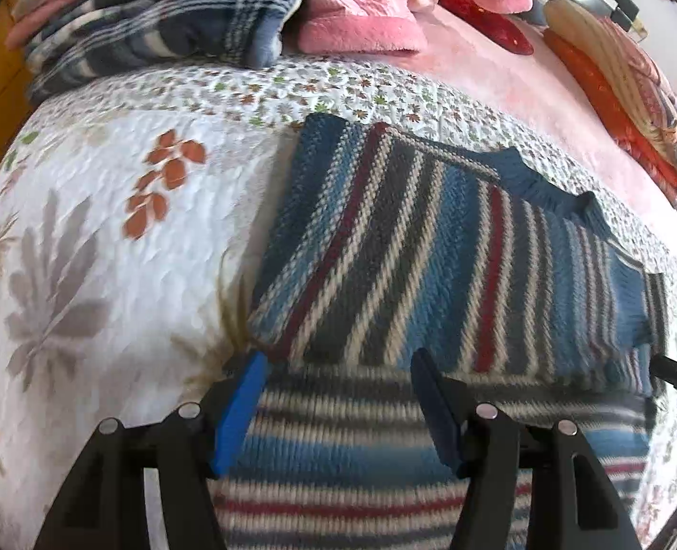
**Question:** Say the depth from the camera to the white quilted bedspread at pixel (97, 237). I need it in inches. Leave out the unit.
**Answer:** 6.5

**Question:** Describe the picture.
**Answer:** Two dark grippers are over a partly folded striped garment on a patterned bedspread, with other folded fabrics behind it.

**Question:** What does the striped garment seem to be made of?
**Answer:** It seems to be made of knitted yarn.

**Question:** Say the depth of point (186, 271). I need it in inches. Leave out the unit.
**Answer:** 6.8

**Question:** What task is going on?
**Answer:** Folding clothes

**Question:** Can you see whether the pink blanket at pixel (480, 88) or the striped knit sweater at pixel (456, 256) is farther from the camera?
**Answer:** pink blanket

